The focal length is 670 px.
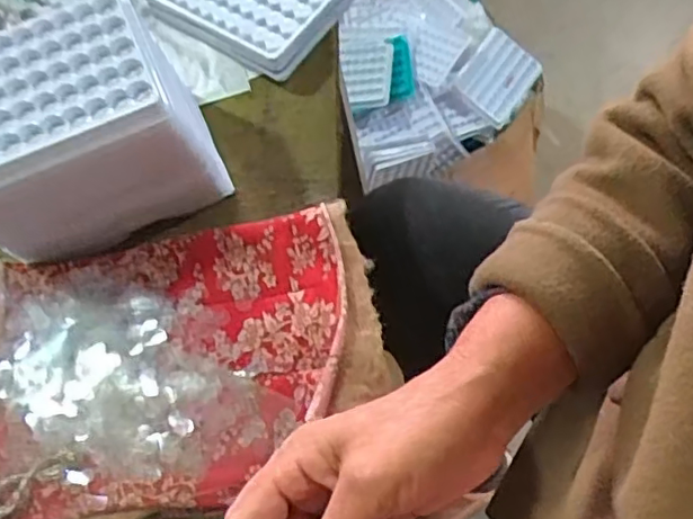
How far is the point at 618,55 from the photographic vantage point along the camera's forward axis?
1.312 m

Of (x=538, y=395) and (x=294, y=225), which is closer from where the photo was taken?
(x=538, y=395)

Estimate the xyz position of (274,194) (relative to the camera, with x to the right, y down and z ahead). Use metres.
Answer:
(-0.044, -0.040, 0.445)

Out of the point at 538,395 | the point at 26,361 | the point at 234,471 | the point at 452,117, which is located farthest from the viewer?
the point at 452,117

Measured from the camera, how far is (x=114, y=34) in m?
0.387

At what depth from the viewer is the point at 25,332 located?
399 mm

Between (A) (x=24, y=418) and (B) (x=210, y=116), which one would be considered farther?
(B) (x=210, y=116)

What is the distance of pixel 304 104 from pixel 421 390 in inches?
10.18

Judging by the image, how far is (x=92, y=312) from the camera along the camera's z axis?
40.0 cm

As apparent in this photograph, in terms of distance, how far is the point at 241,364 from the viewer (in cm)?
38.1

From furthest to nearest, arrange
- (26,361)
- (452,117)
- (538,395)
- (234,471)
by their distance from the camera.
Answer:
(452,117) → (26,361) → (234,471) → (538,395)

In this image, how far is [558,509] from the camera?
1.406ft

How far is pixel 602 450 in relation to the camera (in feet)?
1.282

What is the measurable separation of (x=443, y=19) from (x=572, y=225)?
2.378 ft

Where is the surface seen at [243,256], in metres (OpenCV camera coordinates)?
(-0.059, -0.001, 0.408)

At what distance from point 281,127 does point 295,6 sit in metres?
0.084

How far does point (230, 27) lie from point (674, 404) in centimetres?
38.2

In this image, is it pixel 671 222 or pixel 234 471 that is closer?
pixel 671 222

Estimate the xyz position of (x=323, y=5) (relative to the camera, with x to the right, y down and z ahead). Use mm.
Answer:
(-13, -170, 480)

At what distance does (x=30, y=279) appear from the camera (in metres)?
0.412

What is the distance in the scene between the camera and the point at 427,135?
92.0cm

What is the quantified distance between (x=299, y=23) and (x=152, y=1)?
0.107 m

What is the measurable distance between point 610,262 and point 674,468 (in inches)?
4.13
